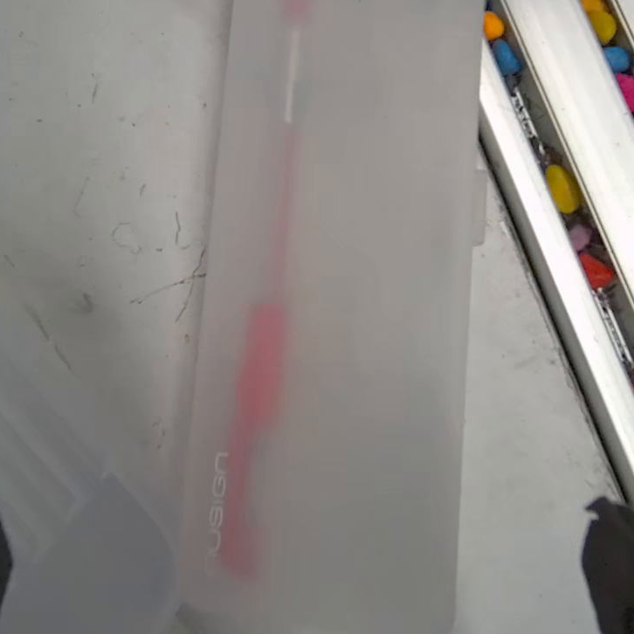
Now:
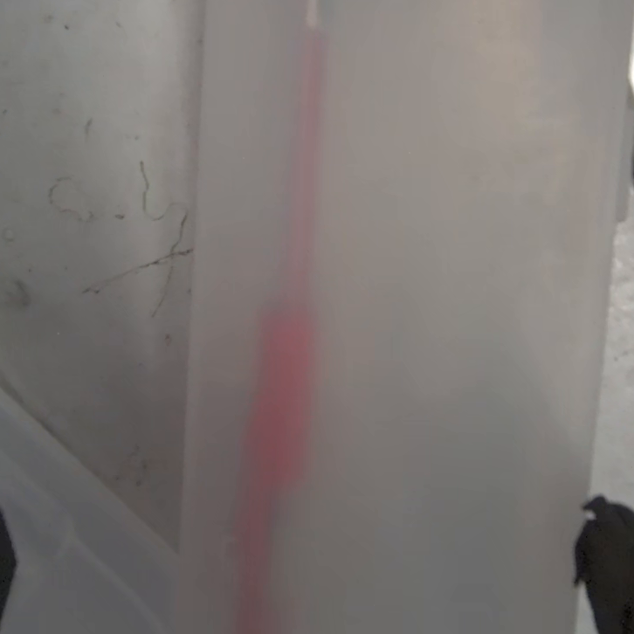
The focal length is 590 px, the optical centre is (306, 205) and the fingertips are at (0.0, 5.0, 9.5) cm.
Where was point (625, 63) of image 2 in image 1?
[493, 149]
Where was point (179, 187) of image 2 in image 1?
[200, 229]
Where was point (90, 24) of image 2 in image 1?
[148, 123]
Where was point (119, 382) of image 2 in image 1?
[151, 368]
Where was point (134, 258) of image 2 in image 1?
[166, 278]
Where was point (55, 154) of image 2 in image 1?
[119, 206]
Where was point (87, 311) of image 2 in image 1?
[132, 316]
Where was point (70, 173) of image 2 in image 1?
[128, 219]
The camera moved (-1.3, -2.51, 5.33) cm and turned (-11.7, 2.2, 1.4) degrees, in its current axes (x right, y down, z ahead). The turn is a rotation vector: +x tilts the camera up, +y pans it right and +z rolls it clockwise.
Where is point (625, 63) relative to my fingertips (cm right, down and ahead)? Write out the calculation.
In image 1: (493, 149)
Lens distortion: small
Corrected for the turn = (493, 149) rotated by (11.7, -2.2, -1.4) degrees = (473, 20)
Shift in x = 473 - 625 = -152 px
Pixels from centre = 473 - 306 = 167 px
Depth = (focal length * move right - pixels from centre * move ahead) / shift = (590 * (-1.3) - 167 * 5.33) / (-152) = (-767 - 890.11) / (-152) = -1657.11 / (-152) = 10.9 cm
Right of the camera = (x - centre x) * depth / focal length = (625 - 306) * 10.9 / 590 = 5.9 cm
Down from the camera = (y - centre y) * depth / focal length = (63 - 205) * 10.9 / 590 = -2.6 cm
From the fingertips = (right, down, depth) - fingertips = (5.9, -2.6, 10.9) - (0.0, 5.0, 9.5) = (5.9, -7.6, 1.4) cm
Between the fingers? no
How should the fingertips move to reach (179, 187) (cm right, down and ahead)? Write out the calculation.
In image 1: (200, 229)
Lens distortion: small
Corrected for the turn = (200, 229) rotated by (11.7, -2.2, -1.4) degrees = (174, 110)
Shift in y = 110 - 187 = -77 px
Pixels from centre = 110 - 205 = -95 px
Depth = (focal length * move down - pixels from centre * move ahead) / shift = (590 * (-2.51) - (-95) * 5.33) / (-77) = (-1480.9 - (-506.35)) / (-77) = -974.55 / (-77) = 12.7 cm
Right of the camera = (x - centre x) * depth / focal length = (179 - 306) * 12.7 / 590 = -2.7 cm
Down from the camera = (y - centre y) * depth / focal length = (187 - 205) * 12.7 / 590 = -0.4 cm
From the fingertips = (right, down, depth) - fingertips = (-2.7, -0.4, 12.7) - (0.0, 5.0, 9.5) = (-2.7, -5.4, 3.2) cm
Between the fingers? no
